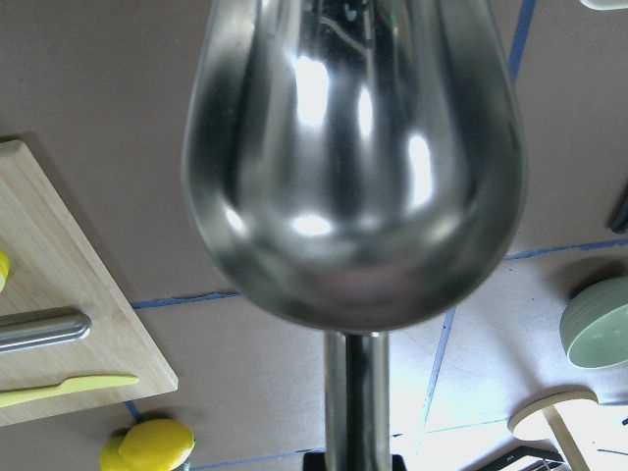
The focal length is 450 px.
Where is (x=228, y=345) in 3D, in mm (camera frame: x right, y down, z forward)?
(-98, 126, 510)

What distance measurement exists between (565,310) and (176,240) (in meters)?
0.44

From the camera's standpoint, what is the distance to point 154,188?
14.10 inches

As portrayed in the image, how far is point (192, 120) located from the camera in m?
0.12

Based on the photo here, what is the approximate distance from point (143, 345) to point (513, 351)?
469 millimetres

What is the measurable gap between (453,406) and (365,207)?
27.16 inches

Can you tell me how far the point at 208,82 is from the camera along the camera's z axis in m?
0.11

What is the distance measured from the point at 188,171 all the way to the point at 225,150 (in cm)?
1.8

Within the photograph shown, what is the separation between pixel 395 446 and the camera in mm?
767

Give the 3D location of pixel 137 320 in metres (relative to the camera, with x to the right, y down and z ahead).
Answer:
(-0.176, 0.086, 0.451)

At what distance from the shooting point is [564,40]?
32.4 centimetres

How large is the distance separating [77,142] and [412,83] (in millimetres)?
300

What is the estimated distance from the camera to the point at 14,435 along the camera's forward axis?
0.57m

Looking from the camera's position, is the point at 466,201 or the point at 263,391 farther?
the point at 263,391

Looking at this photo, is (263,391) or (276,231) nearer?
(276,231)

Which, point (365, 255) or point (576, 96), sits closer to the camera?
point (365, 255)

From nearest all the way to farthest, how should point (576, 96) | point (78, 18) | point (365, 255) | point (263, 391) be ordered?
point (365, 255) < point (78, 18) < point (576, 96) < point (263, 391)

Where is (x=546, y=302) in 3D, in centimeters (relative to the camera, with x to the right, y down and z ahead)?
(27.6, 8.2, 54.2)

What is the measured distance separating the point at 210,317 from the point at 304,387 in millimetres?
192

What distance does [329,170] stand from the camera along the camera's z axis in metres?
0.10

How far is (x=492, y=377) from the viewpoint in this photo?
0.65m

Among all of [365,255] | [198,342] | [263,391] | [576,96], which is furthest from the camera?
[263,391]

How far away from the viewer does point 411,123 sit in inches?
3.73
